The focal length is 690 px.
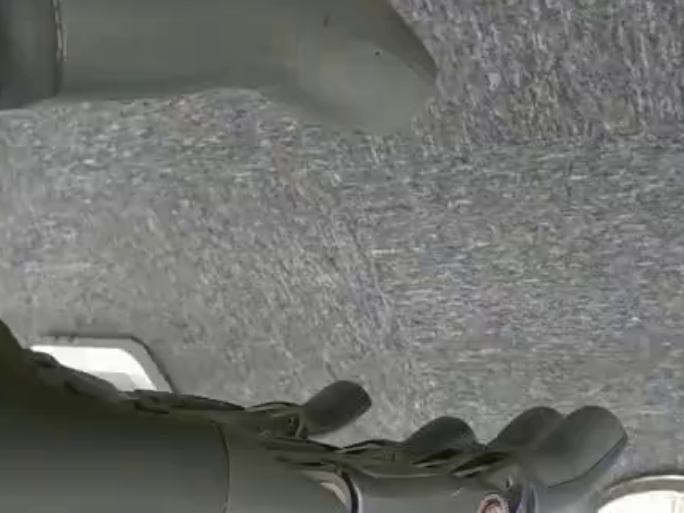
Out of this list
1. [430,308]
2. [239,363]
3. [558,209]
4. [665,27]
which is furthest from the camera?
[239,363]

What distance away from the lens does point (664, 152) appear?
65.8 cm

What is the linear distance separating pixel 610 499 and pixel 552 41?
68.6 cm

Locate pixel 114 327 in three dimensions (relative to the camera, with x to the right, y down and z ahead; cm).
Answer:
(-37.9, 12.3, 121.2)

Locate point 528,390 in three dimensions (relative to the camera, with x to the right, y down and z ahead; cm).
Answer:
(26.2, 18.9, 92.9)

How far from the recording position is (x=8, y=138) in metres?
1.031

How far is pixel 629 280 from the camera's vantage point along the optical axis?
2.489ft

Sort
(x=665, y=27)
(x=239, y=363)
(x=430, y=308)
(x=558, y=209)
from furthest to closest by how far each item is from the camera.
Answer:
(x=239, y=363) > (x=430, y=308) > (x=558, y=209) > (x=665, y=27)

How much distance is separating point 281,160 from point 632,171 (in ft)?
1.350

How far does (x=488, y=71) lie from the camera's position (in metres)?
0.687

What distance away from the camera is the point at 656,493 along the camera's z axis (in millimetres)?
911

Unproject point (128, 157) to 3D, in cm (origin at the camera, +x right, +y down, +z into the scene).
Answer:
(-27.7, -13.0, 96.0)

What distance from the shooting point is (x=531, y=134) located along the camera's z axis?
70.7 centimetres

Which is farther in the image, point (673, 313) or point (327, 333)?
point (327, 333)

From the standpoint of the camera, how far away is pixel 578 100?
0.663m

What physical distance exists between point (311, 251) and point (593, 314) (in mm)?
376

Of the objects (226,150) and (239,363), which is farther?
(239,363)

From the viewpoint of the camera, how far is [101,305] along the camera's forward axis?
3.895ft

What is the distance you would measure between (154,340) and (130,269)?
15.2 cm

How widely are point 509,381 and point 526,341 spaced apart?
3.29 inches

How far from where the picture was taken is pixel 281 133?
0.836 m

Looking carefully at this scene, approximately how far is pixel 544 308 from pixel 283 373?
0.463 metres

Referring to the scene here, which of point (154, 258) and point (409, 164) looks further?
point (154, 258)
